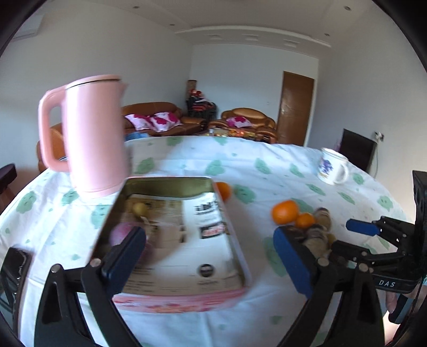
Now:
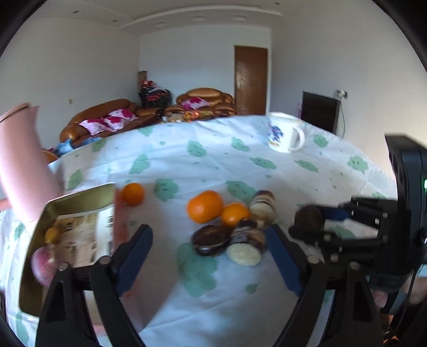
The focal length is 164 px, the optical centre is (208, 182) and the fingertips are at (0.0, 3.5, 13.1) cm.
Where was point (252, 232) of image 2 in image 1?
[322, 232]
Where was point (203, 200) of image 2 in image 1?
[287, 206]
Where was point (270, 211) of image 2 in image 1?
[329, 222]
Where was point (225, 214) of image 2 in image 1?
[301, 219]
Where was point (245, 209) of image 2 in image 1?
[312, 218]
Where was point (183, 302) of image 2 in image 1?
[272, 279]
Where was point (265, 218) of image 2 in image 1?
[326, 226]
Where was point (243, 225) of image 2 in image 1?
[315, 227]
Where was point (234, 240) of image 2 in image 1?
[311, 236]
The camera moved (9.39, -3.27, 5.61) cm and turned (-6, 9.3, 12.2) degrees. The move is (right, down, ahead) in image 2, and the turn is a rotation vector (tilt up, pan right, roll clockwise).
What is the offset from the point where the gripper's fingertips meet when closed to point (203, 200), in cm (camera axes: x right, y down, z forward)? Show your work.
Same point in image 1: (287, 206)
Lens distortion: too large to triangulate
Estimated depth ≈ 19.6 cm
Right of the camera = (x - centre x) * depth / focal length = (203 - 208) * 19.6 / 164 = -0.6 cm
Down from the camera = (y - centre y) * depth / focal length = (200 - 182) * 19.6 / 164 = 2.2 cm
From the fingertips = (right, down, depth) - fingertips = (-0.6, 2.2, 19.6) - (0.0, 3.5, 13.1) = (-0.6, -1.3, 6.5) cm
Would closing now pinch that exact spot? no
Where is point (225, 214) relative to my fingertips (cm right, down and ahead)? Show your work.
Same point in image 1: (301, 219)
Lens distortion: too large to triangulate
Estimated depth ≈ 19.3 cm
Right of the camera = (x - centre x) * depth / focal length = (225 - 208) * 19.3 / 164 = 2.0 cm
Down from the camera = (y - centre y) * depth / focal length = (214 - 182) * 19.3 / 164 = 3.8 cm
From the fingertips = (right, down, depth) - fingertips = (2.0, 3.8, 19.3) - (0.0, 3.5, 13.1) = (2.0, 0.3, 6.2) cm
Would closing now pinch that exact spot? no
